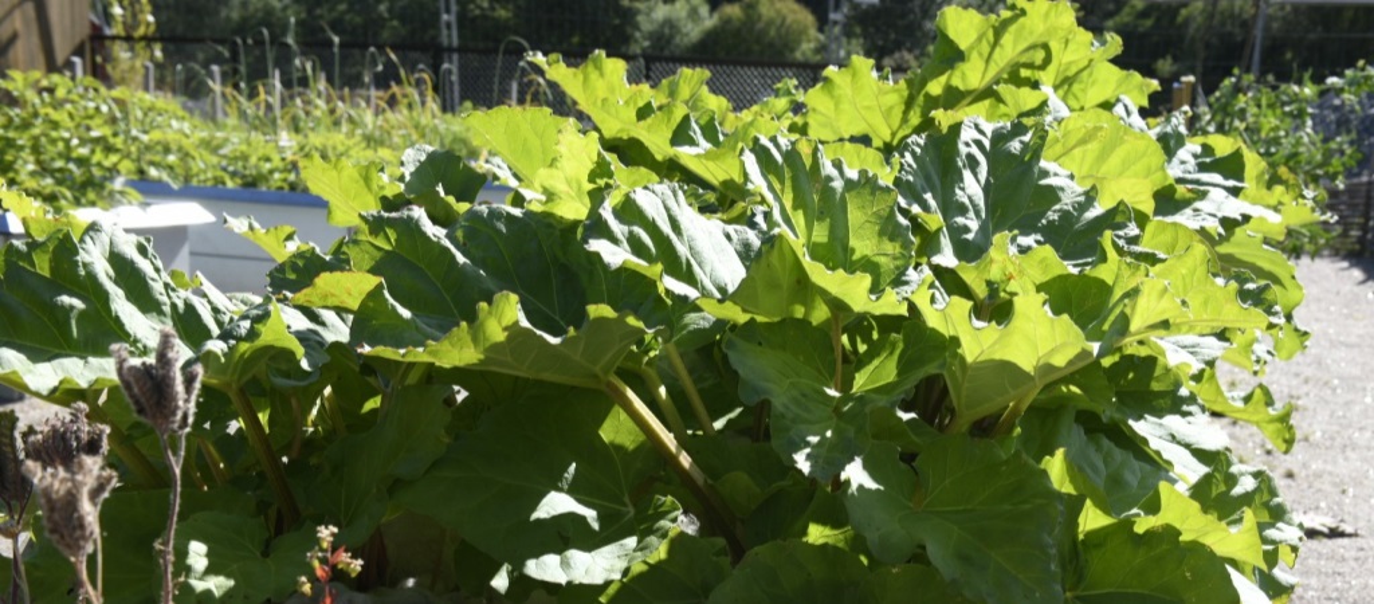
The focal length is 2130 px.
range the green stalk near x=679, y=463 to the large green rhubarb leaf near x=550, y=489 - 0.16m
